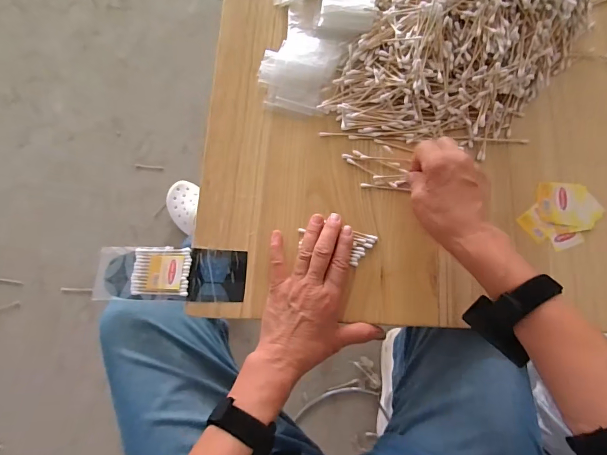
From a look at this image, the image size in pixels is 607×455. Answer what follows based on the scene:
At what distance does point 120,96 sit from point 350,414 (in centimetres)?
108.1

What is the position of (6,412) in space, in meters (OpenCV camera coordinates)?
(-0.763, 0.479, 1.018)

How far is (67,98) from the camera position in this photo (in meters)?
1.153

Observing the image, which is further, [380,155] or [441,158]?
[380,155]

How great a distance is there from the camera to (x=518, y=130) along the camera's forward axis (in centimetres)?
46.5

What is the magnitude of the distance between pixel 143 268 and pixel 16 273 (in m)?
0.832

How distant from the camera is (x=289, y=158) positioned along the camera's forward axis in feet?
1.572

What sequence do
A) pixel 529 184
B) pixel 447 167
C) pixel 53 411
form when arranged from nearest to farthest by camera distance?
pixel 447 167 → pixel 529 184 → pixel 53 411

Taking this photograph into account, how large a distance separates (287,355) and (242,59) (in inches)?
15.32

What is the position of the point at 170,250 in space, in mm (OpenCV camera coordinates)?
(-156, 27, 457)

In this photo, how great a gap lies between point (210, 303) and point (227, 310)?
2.1cm

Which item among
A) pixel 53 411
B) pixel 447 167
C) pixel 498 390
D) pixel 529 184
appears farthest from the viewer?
pixel 53 411

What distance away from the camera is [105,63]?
3.788ft

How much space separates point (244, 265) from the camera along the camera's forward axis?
449 mm

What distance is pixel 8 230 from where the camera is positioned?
1050 mm

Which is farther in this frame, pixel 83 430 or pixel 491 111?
pixel 83 430

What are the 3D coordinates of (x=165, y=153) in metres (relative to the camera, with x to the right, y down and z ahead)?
(-0.379, -0.204, 1.068)

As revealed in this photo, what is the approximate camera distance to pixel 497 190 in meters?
0.448

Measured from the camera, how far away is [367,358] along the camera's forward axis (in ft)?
2.904

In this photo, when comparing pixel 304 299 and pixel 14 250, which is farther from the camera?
pixel 14 250

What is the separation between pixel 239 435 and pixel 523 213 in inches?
15.75

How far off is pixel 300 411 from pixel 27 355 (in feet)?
2.482

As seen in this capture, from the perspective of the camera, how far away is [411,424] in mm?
424
